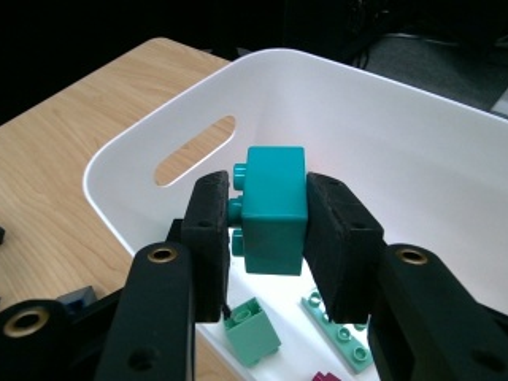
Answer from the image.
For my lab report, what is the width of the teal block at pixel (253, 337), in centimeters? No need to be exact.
approximately 3 cm
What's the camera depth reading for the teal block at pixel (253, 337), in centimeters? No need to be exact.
approximately 25 cm
